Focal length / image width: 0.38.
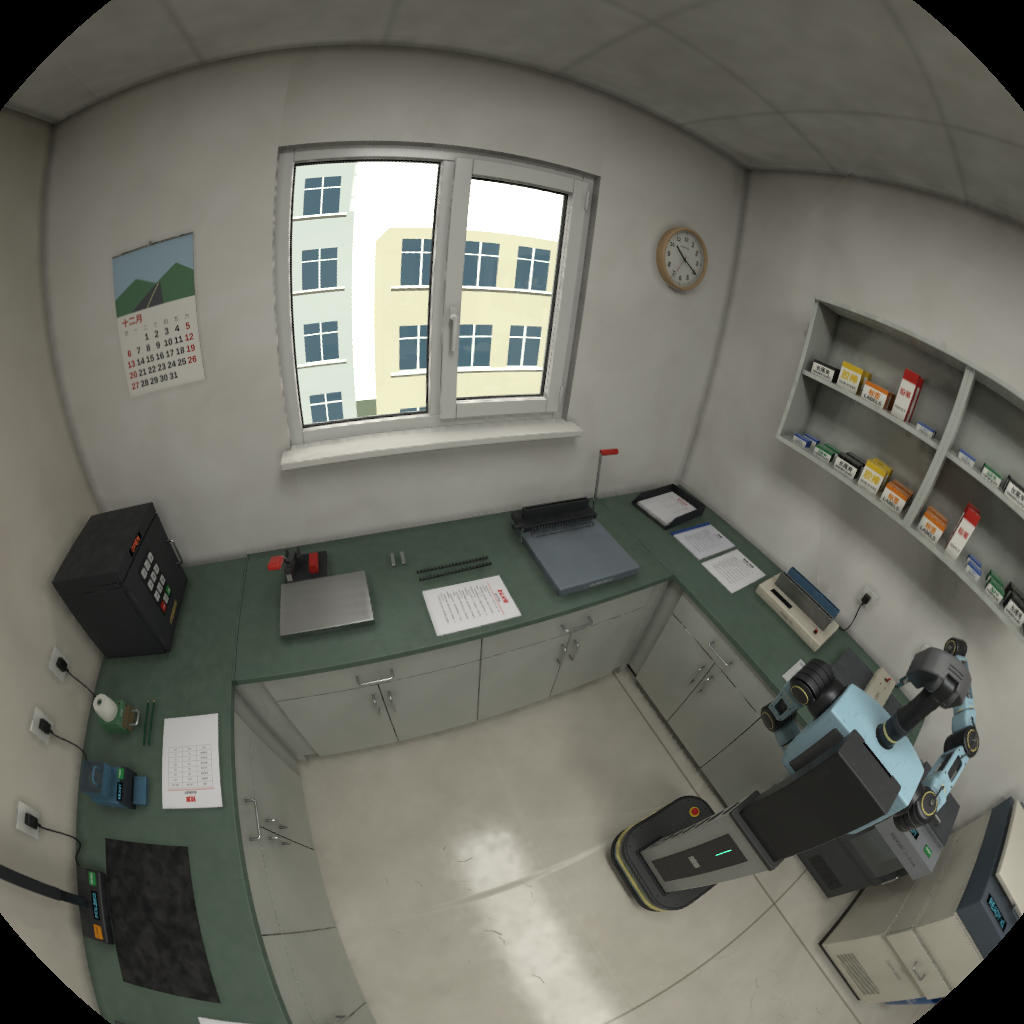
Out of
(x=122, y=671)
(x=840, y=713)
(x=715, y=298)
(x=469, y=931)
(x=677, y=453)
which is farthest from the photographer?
(x=677, y=453)

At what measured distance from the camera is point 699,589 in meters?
1.483

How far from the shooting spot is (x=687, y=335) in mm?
1657

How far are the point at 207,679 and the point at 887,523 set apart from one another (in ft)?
8.363

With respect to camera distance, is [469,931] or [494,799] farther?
[494,799]

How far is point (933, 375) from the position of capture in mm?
772

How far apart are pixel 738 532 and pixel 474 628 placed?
1.500 metres

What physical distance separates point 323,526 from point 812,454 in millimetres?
1993

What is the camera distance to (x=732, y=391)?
1.755m

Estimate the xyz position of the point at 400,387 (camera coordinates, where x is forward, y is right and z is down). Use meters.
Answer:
(12.828, -3.885, -4.338)

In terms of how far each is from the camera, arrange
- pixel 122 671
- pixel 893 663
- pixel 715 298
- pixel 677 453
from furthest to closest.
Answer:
1. pixel 677 453
2. pixel 715 298
3. pixel 893 663
4. pixel 122 671

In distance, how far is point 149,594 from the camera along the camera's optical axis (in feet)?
2.871

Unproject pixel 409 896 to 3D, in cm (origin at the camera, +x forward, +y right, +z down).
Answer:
(97.3, -40.3, 151.3)

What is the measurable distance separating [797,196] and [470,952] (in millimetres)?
3445

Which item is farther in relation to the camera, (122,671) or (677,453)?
(677,453)

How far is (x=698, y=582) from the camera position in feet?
4.984

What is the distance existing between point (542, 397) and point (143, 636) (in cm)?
179.8

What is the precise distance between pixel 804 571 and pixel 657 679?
903 mm

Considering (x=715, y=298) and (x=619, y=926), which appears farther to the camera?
(x=715, y=298)

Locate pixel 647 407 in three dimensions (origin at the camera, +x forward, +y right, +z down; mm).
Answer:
(1816, 671, -517)

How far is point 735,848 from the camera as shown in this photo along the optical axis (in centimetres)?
61.7

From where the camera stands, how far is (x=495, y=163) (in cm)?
96.3

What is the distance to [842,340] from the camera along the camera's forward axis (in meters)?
1.114
